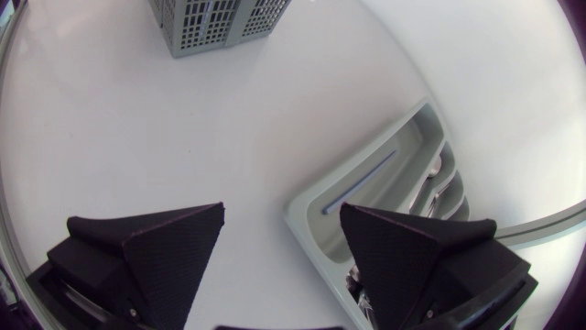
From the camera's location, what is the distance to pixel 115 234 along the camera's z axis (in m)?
0.039

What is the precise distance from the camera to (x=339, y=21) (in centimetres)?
36.9

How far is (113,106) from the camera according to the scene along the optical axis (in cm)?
15.1

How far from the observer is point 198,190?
17.1 cm

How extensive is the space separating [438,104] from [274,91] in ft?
1.865

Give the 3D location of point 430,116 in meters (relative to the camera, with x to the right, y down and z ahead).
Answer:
(0.284, -0.073, 0.328)

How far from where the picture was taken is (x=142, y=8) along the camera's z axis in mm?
187

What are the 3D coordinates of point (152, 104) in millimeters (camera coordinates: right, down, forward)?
(-130, -50, 171)

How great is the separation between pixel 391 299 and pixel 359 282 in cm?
17.3

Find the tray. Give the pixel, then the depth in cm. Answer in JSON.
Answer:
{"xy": [385, 183], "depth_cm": 27.3}

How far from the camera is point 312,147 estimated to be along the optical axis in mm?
237

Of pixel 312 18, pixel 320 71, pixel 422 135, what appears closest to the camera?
pixel 320 71

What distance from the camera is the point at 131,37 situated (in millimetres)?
173

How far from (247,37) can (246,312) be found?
0.308 m

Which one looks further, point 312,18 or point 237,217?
point 312,18

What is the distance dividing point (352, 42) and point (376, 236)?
40.0cm

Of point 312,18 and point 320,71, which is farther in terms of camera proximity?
point 312,18

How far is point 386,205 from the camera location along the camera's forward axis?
0.230 metres
